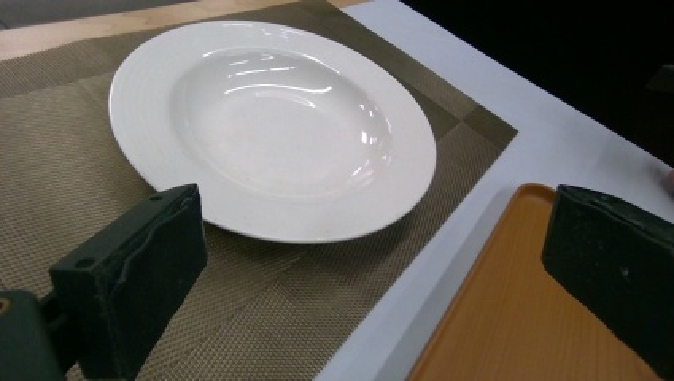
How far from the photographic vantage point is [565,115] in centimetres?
42.9

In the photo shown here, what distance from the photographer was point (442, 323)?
190mm

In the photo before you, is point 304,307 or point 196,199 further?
point 304,307

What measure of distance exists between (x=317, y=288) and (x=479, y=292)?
10.6cm

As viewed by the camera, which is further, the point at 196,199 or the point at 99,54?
the point at 99,54

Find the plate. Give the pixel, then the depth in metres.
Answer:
[271,126], 0.261 metres

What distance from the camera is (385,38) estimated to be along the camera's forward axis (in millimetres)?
429

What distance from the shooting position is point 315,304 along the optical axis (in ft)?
0.626

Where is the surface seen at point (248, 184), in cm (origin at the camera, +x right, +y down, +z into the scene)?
(-5.4, -0.4, 21.3)

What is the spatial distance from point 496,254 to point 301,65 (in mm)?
216

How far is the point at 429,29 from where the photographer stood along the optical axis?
0.486m

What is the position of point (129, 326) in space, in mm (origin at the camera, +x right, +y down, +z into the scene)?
(-38, 25, 62)

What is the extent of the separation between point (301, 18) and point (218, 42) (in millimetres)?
167

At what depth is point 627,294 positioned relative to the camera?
71 millimetres

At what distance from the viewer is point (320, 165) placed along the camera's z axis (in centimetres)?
24.8

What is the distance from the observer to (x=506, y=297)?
224 millimetres

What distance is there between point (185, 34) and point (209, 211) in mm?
161

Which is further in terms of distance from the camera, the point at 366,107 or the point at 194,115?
the point at 366,107
